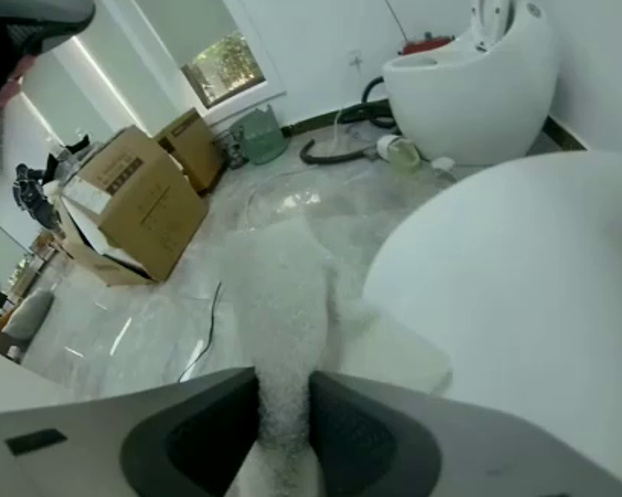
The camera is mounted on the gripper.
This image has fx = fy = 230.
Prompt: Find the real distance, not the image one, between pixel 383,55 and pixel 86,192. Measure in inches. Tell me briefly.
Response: Estimated: 70.8 in.

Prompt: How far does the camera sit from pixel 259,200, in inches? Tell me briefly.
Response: About 48.9 in from the camera.

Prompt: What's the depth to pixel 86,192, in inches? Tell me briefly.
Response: It's roughly 26.4 in from the lens.

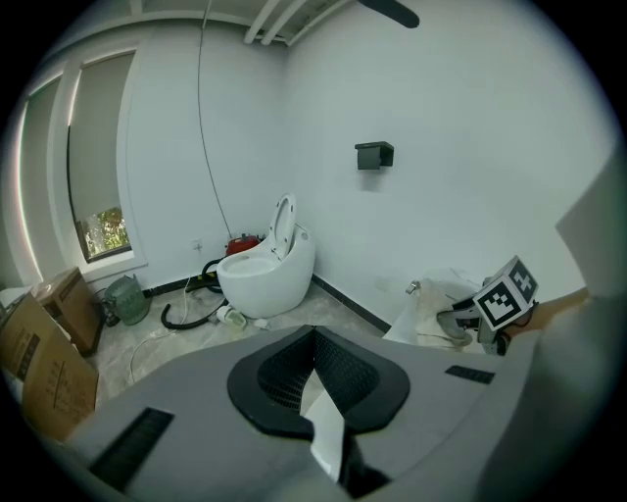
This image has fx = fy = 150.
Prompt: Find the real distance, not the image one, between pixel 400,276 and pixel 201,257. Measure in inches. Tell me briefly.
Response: Estimated: 67.4 in.

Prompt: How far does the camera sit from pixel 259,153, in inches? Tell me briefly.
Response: About 50.8 in from the camera.

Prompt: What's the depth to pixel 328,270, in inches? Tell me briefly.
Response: It's roughly 49.6 in from the lens.

